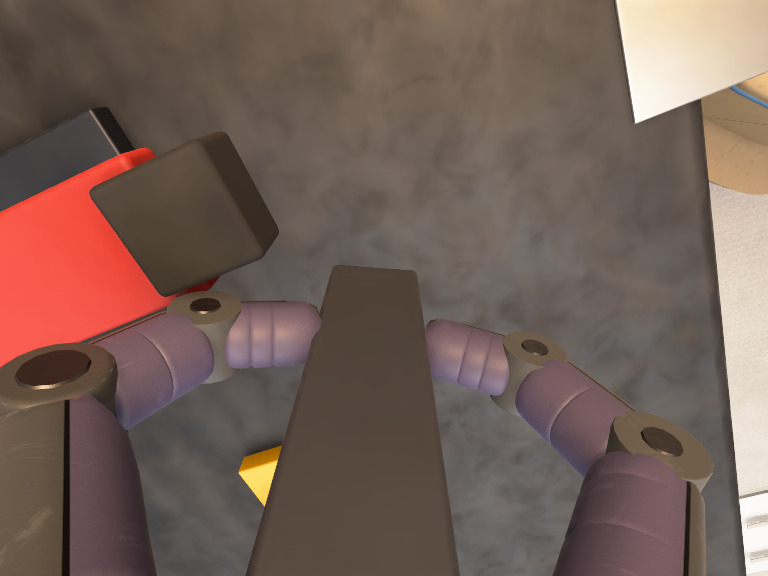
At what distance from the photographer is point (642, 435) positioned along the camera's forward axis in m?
0.085

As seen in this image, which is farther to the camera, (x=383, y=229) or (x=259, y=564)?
(x=383, y=229)

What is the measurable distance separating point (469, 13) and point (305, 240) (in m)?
0.165

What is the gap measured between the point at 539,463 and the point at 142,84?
0.410 m

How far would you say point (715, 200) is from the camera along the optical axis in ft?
3.435

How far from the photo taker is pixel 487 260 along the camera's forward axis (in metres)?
0.301

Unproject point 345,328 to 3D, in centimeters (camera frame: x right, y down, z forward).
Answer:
(-1.0, 1.1, 11.5)

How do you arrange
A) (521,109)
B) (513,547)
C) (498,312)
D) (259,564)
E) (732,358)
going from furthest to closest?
1. (732,358)
2. (513,547)
3. (498,312)
4. (521,109)
5. (259,564)

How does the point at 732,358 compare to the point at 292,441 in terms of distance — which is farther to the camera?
the point at 732,358

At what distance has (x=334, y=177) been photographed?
0.278 metres

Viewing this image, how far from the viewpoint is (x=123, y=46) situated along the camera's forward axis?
248 millimetres

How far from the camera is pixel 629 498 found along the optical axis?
0.233 ft

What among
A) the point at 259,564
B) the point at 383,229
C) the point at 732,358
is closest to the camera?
the point at 259,564

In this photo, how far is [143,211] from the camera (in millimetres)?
100

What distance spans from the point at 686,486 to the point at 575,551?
2.6cm

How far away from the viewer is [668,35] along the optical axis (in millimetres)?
239

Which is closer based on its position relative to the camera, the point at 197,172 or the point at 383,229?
the point at 197,172

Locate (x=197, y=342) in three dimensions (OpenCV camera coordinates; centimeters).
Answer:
(-4.2, 1.2, 9.9)

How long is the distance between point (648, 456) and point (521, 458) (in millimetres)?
332

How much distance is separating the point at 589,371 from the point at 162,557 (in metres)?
0.456

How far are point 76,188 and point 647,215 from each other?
306mm

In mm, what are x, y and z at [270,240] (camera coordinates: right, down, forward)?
(-29, -12, 112)

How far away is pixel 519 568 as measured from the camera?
0.450m
